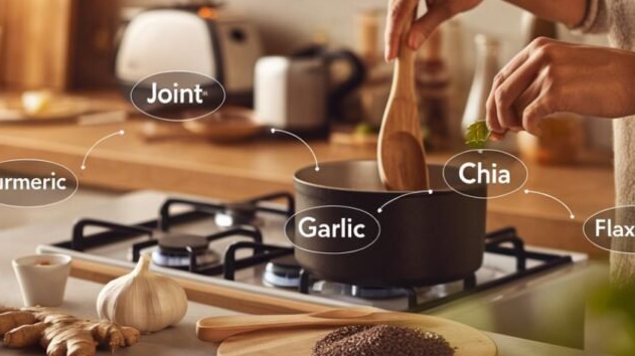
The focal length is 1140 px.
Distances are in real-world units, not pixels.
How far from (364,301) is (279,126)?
1415 millimetres

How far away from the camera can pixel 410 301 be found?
1227 mm

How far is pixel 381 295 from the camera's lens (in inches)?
50.6

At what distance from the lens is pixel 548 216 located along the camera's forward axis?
75.1 inches

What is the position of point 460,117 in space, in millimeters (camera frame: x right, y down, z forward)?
(341, -145, 2714)

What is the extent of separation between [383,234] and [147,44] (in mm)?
1812

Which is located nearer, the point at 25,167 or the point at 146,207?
the point at 146,207

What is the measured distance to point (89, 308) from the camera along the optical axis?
4.08ft

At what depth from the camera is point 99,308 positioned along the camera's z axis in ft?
3.86

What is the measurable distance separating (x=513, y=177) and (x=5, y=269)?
1.17 meters

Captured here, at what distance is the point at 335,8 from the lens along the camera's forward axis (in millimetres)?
2933

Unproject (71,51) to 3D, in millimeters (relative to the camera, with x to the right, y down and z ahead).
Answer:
(-715, -368, 3335)

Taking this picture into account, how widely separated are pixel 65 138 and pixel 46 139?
0.14 feet

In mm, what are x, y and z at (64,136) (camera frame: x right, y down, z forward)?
(-587, -97, 2668)

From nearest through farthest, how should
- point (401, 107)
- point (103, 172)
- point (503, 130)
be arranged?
point (503, 130) < point (401, 107) < point (103, 172)

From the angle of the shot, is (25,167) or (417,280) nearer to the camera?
(417,280)

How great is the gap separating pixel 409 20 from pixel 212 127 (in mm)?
1304

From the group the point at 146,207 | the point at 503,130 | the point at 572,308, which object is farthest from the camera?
the point at 146,207

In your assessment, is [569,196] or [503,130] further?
[569,196]

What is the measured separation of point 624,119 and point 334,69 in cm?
148

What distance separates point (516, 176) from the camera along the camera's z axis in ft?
7.55

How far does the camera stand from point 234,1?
311cm

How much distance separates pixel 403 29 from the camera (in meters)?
1.28
